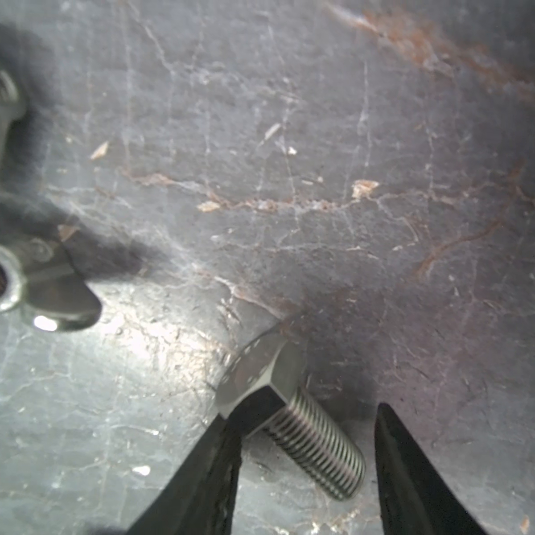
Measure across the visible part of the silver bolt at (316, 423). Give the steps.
True size ≈ 5.1 cm
Edge pixels: (234, 363), (364, 459)
Apparent size = √((364 - 234)² + (459 - 363)²) = 162 px
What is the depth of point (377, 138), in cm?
8.8
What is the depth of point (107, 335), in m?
0.093
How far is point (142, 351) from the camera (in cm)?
9.4
